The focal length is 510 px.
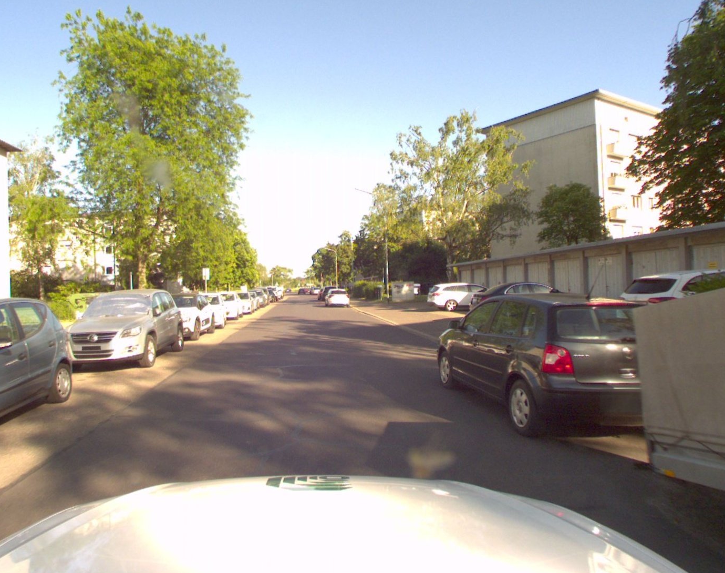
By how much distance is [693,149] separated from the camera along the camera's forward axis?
26.9m

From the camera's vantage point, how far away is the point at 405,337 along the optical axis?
50.4ft

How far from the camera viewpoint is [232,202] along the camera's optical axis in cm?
3958

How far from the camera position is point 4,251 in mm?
36219

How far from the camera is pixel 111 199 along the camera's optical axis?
3603 centimetres

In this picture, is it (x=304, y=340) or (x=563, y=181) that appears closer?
(x=304, y=340)

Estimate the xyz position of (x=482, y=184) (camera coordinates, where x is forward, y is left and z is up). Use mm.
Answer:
(46120, -10043, 8782)

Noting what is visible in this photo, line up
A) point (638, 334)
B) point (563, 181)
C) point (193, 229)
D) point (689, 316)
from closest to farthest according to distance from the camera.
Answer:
point (689, 316) < point (638, 334) < point (193, 229) < point (563, 181)

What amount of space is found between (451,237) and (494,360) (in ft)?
121

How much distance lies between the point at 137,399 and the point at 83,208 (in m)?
34.8

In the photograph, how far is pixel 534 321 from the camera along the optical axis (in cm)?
560

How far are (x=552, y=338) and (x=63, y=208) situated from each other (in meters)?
39.2

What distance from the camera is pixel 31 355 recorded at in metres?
6.20

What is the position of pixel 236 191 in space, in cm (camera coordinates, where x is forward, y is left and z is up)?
(4033, 1047, 762)

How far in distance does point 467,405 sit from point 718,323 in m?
3.87

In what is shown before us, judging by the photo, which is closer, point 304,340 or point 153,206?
point 304,340

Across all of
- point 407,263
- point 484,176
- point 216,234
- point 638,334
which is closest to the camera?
point 638,334

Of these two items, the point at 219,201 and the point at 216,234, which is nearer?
the point at 219,201

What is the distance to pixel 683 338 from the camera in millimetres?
3444

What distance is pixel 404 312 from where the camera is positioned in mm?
28444

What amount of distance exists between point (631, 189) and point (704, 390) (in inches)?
1912

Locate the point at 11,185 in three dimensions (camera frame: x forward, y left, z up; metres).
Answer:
(43.28, 32.55, 9.19)

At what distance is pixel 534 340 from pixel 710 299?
215cm
